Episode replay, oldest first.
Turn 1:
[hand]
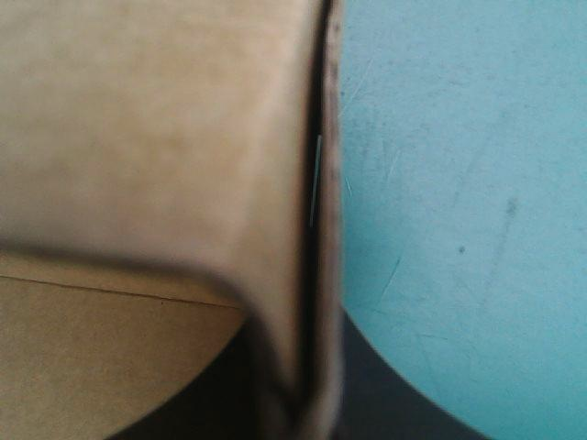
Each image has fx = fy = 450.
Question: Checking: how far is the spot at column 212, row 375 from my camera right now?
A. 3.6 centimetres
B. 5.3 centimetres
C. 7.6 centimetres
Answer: C

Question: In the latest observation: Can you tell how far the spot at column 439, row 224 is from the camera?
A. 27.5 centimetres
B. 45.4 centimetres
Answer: A

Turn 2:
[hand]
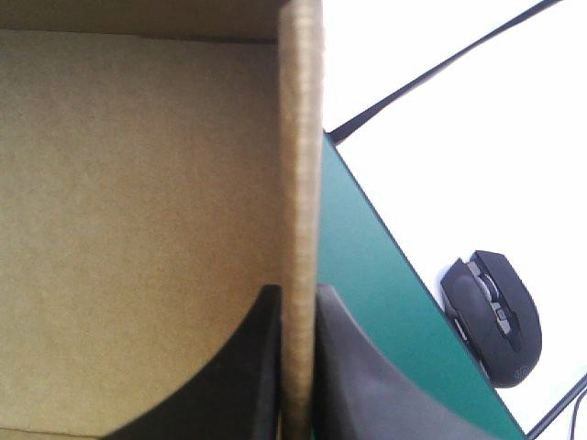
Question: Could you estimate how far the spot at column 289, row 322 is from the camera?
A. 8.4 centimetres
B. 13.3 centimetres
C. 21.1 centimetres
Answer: A

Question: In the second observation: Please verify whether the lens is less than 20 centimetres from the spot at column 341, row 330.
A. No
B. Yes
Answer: B

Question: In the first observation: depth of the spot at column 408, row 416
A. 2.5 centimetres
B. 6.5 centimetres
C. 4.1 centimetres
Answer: B

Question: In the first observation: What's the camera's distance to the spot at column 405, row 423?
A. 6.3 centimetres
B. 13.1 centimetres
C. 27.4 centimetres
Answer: A

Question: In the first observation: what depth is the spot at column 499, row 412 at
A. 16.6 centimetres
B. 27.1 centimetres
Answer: B

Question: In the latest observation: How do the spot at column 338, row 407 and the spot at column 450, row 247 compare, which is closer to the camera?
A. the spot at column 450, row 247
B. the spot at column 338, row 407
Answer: B

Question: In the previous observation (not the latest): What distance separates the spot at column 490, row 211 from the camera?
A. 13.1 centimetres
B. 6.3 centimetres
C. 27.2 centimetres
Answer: C

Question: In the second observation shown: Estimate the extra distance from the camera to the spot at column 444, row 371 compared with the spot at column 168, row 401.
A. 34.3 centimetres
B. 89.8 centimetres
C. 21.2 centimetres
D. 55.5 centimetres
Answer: C

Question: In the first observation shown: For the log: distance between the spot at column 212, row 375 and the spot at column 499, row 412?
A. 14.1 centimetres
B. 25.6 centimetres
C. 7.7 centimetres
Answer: B

